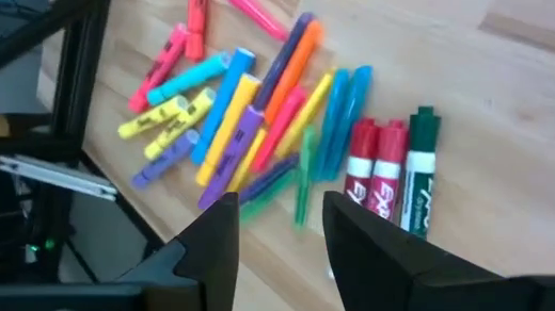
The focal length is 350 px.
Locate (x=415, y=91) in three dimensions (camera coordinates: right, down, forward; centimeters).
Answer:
(9.1, -4.3, 23.5)

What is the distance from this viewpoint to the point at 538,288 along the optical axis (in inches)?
1.61

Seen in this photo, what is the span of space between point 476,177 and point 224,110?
0.664 ft

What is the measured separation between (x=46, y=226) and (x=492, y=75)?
65.8cm

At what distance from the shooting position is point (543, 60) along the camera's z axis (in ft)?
0.644

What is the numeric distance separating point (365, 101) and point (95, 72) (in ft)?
1.281

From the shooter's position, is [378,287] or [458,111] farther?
[458,111]

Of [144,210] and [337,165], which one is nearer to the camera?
[337,165]

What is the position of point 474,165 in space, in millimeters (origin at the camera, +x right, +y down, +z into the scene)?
(119, 6, 219)

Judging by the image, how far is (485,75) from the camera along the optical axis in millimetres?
212

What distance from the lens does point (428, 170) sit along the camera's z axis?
8.77 inches

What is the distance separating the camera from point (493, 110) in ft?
0.694

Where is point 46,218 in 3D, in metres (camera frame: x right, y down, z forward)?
(-0.396, 0.109, 0.569)

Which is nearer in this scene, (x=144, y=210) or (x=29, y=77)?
(x=144, y=210)

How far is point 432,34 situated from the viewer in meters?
0.226

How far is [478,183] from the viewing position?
21.9 cm

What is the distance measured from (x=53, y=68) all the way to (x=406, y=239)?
63.7 cm

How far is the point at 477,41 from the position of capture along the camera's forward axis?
8.37 inches

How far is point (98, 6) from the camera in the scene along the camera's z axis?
43.0cm

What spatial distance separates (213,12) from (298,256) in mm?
241

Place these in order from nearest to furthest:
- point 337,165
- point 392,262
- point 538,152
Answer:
point 392,262 < point 538,152 < point 337,165

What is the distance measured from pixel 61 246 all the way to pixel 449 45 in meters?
0.651

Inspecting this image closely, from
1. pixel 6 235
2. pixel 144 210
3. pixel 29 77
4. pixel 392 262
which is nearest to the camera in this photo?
pixel 392 262
